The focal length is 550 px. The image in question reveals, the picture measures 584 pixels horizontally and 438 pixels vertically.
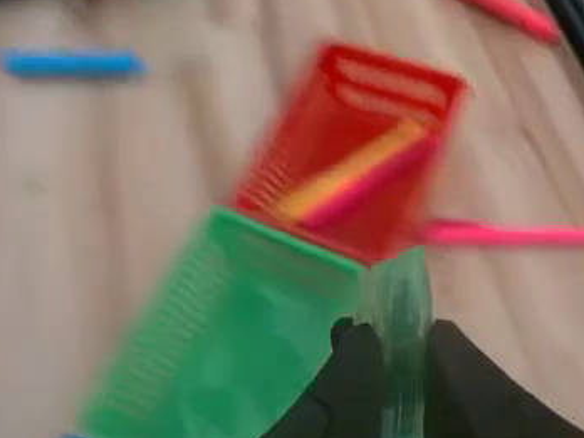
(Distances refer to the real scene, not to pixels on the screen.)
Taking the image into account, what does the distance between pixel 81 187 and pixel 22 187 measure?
5.0 centimetres

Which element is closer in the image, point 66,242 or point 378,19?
point 66,242

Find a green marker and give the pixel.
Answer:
[396, 390]

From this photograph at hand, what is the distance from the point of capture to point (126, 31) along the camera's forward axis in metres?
0.52

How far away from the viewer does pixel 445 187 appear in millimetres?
402

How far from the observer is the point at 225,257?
0.38 metres

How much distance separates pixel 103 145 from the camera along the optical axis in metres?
0.47

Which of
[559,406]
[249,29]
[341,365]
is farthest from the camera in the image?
[249,29]

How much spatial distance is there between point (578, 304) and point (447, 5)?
0.941 feet

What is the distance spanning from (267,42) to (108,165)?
17.3 centimetres

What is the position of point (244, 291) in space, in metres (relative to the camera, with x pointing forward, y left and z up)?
(0.385, 0.033, -0.051)

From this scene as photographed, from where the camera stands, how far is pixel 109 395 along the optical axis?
1.031 ft

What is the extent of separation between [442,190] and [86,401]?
0.951 ft

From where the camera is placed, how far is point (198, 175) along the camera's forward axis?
43.8 cm

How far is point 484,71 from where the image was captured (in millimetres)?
446

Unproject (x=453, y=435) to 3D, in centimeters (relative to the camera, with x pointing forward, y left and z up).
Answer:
(6.6, -2.1, -2.7)

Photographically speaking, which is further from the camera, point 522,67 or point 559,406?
point 522,67

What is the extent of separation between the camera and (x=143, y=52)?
1.665 feet
